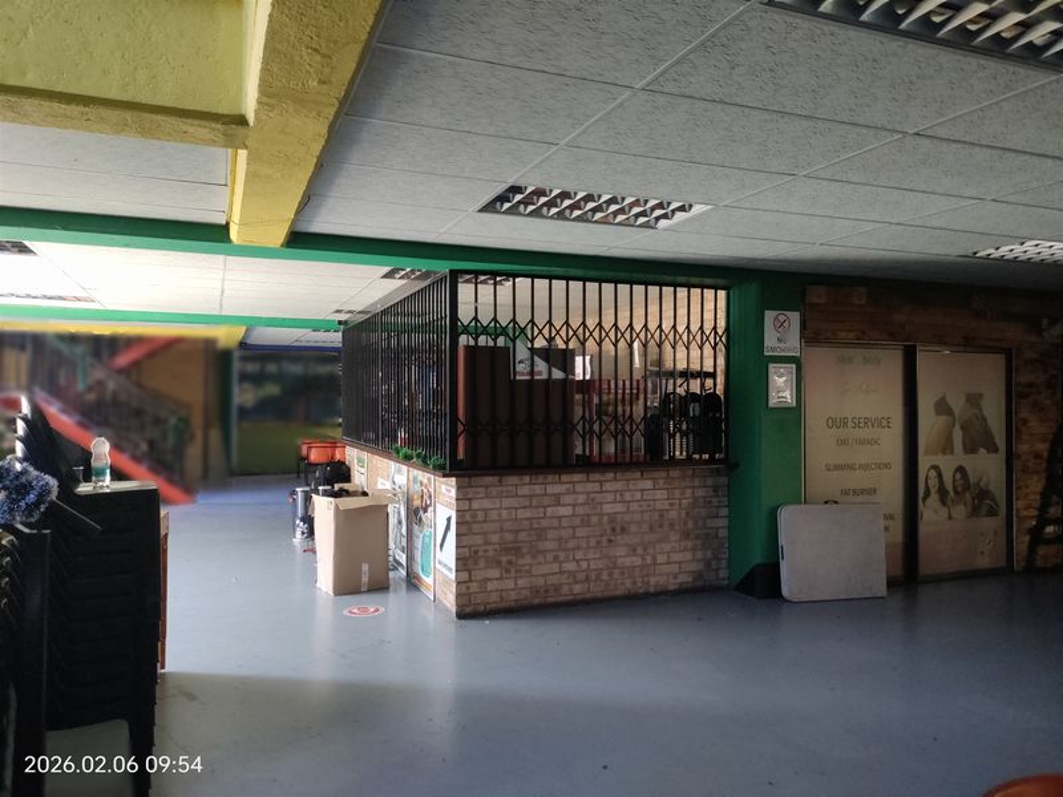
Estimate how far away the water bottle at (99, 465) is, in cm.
297.0
